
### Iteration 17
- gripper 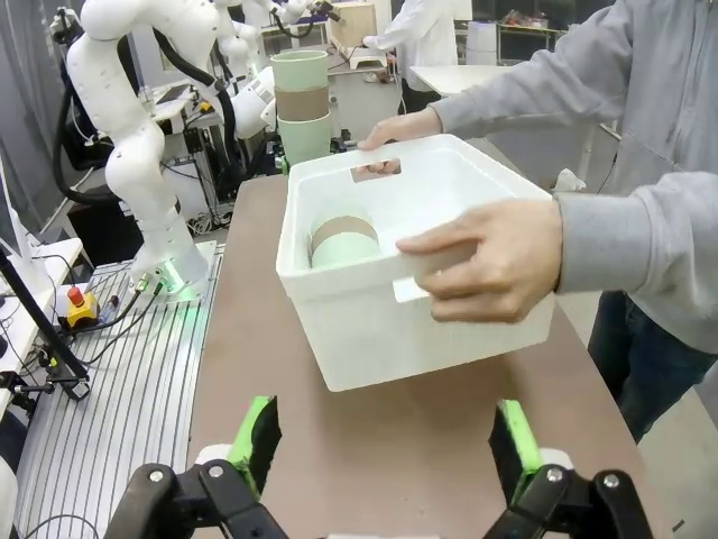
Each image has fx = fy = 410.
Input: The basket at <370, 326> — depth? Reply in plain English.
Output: The distance between the lens and the basket at <370, 326> is 36 cm.
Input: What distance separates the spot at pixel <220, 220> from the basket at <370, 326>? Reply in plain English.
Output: Straight-line distance, the spot at pixel <220, 220> to the basket at <370, 326>: 238 cm.
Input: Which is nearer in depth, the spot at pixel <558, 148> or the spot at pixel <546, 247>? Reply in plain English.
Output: Between the spot at pixel <558, 148> and the spot at pixel <546, 247>, the lens is nearest to the spot at pixel <546, 247>.

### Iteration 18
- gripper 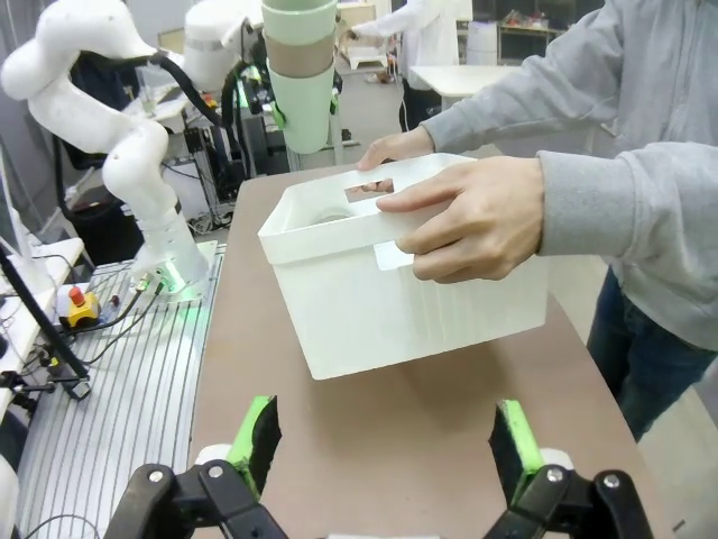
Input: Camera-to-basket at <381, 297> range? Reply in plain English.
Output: The camera's distance to the basket at <381, 297> comes out to 38 cm.
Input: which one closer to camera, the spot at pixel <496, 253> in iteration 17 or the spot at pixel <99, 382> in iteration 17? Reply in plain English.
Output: Of the two, the spot at pixel <496, 253> in iteration 17 and the spot at pixel <99, 382> in iteration 17, the one nearest the camera is the spot at pixel <496, 253> in iteration 17.
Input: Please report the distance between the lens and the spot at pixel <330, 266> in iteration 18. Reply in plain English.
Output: The range from the camera to the spot at pixel <330, 266> in iteration 18 is 36 cm.
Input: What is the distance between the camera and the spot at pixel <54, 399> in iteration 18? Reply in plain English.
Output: The depth of the spot at pixel <54, 399> in iteration 18 is 71 cm.
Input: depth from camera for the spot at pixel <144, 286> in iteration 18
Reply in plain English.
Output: The image puts the spot at pixel <144, 286> in iteration 18 at a depth of 89 cm.
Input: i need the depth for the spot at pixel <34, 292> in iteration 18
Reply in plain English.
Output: The distance from the camera to the spot at pixel <34, 292> in iteration 18 is 81 cm.
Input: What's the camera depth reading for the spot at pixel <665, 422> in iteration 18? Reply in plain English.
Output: The range from the camera to the spot at pixel <665, 422> in iteration 18 is 124 cm.
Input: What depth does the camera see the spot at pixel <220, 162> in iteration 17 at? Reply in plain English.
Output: From where the picture was taken, the spot at pixel <220, 162> in iteration 17 is about 254 cm away.
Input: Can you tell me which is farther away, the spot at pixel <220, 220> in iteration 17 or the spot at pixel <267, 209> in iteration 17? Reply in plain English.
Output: Between the spot at pixel <220, 220> in iteration 17 and the spot at pixel <267, 209> in iteration 17, the object deeper in the scene is the spot at pixel <220, 220> in iteration 17.
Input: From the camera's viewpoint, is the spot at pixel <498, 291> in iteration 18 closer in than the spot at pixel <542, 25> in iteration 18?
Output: yes
